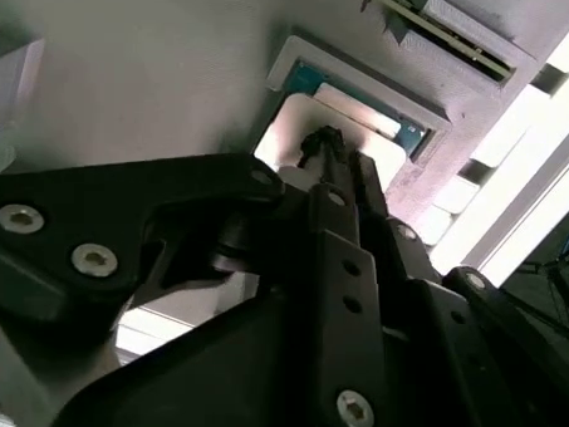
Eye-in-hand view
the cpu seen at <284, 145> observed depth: 15.6 cm
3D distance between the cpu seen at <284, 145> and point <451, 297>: 7.5 cm
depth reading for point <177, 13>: 15.1 cm
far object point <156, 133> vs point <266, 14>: point <156, 133>
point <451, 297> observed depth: 10.3 cm
